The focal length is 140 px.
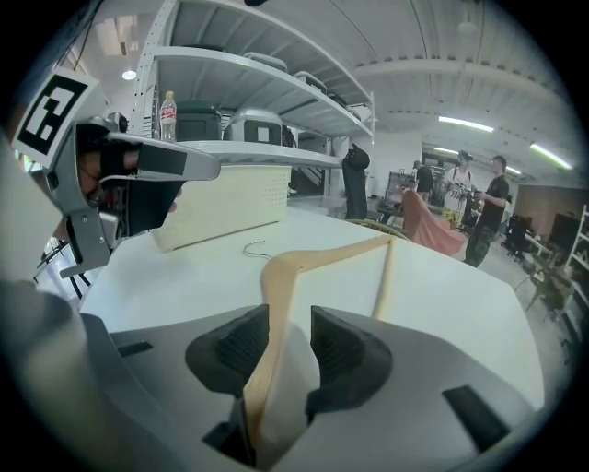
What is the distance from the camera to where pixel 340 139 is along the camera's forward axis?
5.173ft

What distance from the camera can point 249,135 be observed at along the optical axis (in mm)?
628

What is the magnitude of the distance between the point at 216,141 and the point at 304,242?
0.506m

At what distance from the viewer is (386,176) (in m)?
3.968

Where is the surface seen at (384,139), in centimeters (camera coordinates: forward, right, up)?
(351.3, 301.0, 324.6)

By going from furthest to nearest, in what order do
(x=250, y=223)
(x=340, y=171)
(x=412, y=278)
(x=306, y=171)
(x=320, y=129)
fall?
(x=306, y=171) → (x=340, y=171) → (x=320, y=129) → (x=250, y=223) → (x=412, y=278)

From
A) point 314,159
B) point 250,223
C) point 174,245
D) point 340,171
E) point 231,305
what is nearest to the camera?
point 231,305

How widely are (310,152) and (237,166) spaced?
657mm

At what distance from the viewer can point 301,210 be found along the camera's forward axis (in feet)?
1.614

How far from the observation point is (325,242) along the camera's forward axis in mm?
271

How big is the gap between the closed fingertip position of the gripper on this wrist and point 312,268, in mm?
95

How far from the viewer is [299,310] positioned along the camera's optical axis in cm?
13.2

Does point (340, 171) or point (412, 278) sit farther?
point (340, 171)

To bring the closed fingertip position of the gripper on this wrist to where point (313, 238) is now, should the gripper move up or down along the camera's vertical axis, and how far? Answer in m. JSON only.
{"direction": "up", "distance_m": 0.053}

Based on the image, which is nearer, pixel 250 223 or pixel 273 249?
pixel 273 249

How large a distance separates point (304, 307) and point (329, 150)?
2.107 meters

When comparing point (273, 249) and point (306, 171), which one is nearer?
point (273, 249)

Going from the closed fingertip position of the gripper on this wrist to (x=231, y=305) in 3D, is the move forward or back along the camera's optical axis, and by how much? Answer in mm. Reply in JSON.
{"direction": "forward", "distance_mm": 26}

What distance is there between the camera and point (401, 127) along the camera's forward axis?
2903 mm

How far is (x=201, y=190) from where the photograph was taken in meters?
0.222

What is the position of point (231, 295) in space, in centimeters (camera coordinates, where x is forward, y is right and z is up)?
(14.6, -7.0, -6.5)

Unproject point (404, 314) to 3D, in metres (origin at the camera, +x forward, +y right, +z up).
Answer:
(0.117, 0.123, -0.084)

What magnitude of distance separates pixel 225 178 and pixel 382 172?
5.371 m

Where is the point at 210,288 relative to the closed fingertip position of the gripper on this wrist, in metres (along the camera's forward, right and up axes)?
(0.046, -0.095, -0.009)

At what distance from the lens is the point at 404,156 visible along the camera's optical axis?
3366mm

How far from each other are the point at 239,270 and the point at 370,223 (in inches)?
18.19
